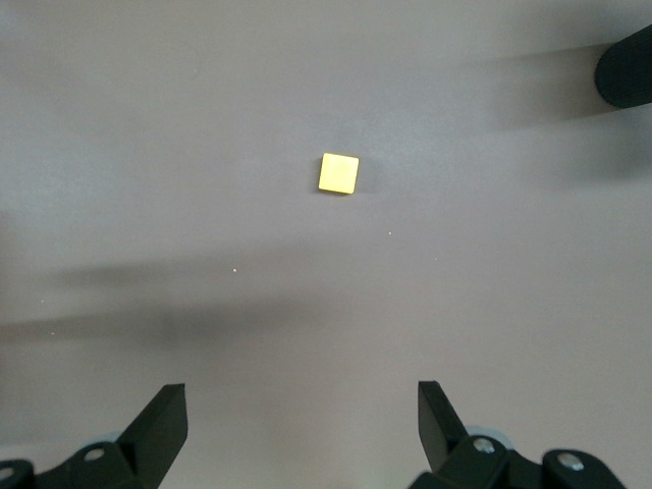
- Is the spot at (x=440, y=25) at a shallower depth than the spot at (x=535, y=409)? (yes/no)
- yes
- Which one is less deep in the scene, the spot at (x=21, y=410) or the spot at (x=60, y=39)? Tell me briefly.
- The closer one is the spot at (x=60, y=39).
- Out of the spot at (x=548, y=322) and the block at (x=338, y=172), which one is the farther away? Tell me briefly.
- The spot at (x=548, y=322), it's more distant.
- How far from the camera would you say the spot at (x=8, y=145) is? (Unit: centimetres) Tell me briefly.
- Depth: 58.6 cm.
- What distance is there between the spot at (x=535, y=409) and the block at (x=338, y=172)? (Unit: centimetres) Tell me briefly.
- 50.4 cm or so.
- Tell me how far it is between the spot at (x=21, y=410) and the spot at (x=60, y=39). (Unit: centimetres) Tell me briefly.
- 59.1 cm or so.
